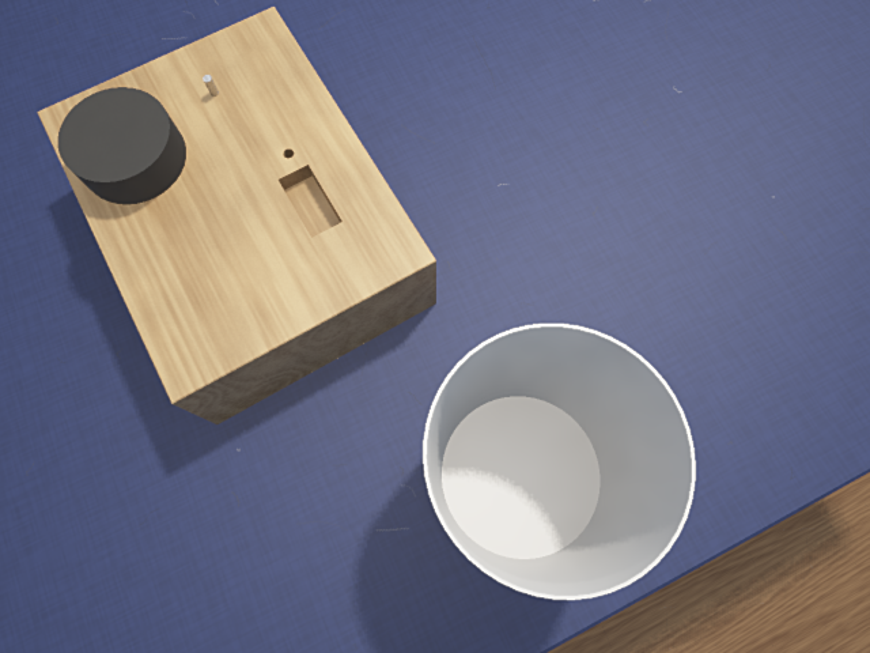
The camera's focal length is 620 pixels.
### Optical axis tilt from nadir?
~18 deg

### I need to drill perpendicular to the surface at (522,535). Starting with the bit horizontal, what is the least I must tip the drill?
~90 deg

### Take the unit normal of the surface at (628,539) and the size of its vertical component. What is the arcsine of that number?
~3 deg

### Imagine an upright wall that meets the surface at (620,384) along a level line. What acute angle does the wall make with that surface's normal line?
~88 deg

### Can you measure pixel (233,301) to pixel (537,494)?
~18.1 centimetres

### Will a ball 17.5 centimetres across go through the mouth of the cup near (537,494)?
no

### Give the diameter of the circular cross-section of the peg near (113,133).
~5.3 centimetres

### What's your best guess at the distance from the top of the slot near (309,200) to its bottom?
~1.1 centimetres

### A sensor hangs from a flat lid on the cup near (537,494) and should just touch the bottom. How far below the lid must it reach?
~10.5 centimetres

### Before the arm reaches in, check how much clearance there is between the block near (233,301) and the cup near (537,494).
~5.8 centimetres

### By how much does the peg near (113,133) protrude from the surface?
~2.1 centimetres

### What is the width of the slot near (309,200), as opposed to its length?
~1.7 centimetres

